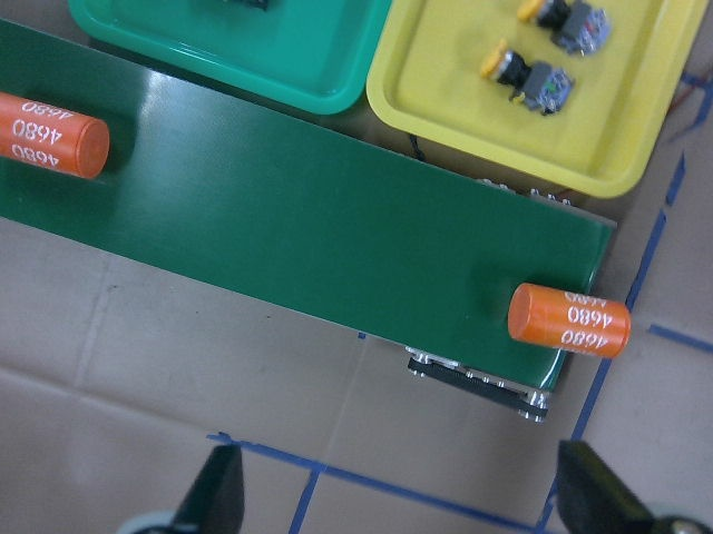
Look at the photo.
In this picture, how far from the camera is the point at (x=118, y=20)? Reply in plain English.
0.462 meters, roughly.
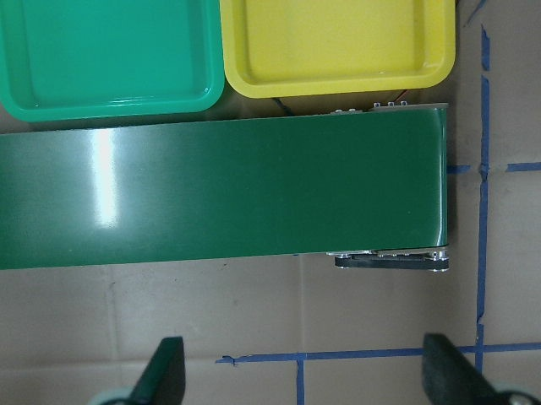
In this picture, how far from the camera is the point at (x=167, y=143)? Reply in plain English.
0.415 meters, roughly.
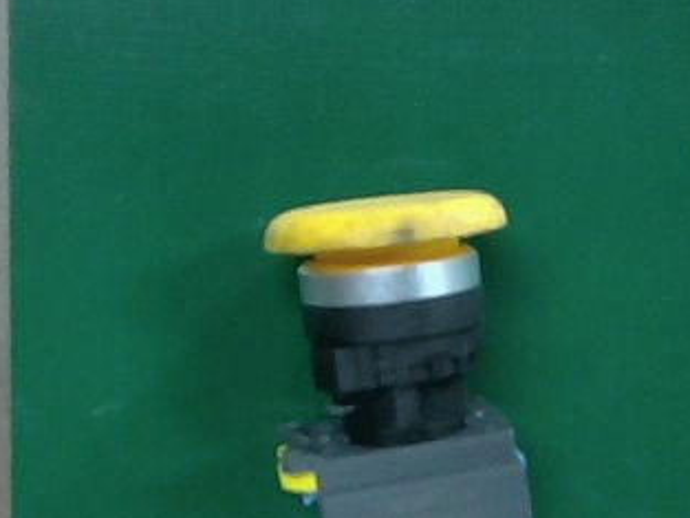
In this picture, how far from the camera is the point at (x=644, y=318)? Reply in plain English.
0.177 meters, roughly.
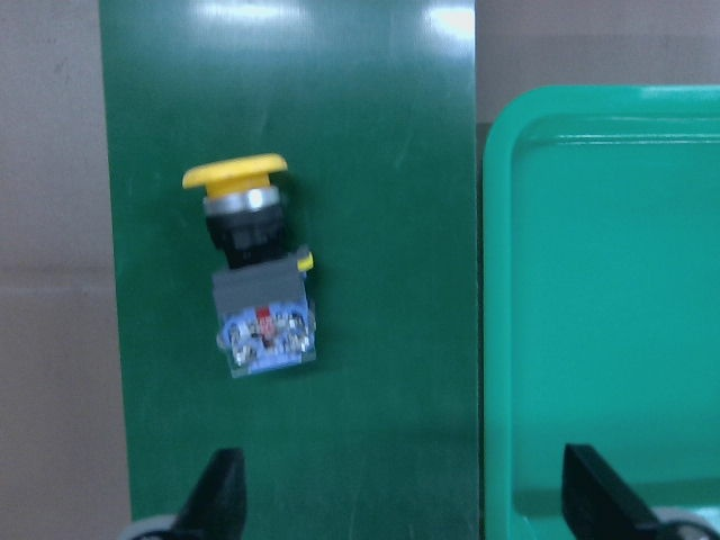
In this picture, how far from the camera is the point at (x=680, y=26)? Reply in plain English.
0.290 meters, roughly.
